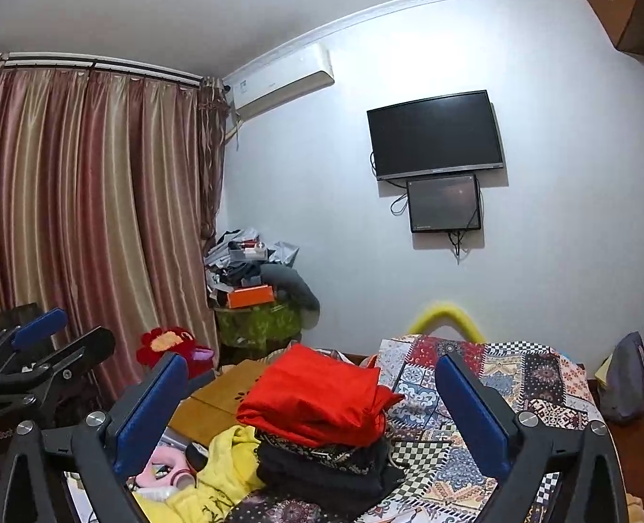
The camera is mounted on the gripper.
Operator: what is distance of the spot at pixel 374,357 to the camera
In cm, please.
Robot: About 86.1 centimeters from the camera.
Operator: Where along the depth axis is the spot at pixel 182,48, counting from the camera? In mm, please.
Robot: Roughly 1445 millimeters from the viewpoint.
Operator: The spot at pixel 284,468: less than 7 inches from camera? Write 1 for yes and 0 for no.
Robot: 0
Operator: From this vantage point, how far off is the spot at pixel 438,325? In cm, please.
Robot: Looks like 151.0 centimeters.
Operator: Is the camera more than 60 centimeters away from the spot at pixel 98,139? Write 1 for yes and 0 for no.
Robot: 1
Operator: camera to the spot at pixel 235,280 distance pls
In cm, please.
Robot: Close to 164.1 centimeters.
